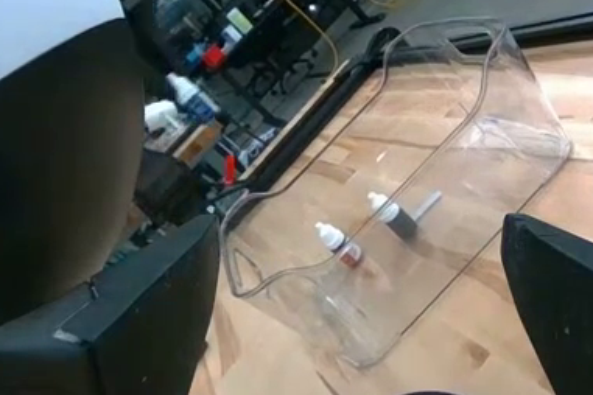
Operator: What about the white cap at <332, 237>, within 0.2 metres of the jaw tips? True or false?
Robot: False.
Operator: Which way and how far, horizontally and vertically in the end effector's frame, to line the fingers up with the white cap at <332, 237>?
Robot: Left: 0.005 metres; down: 0.167 metres.
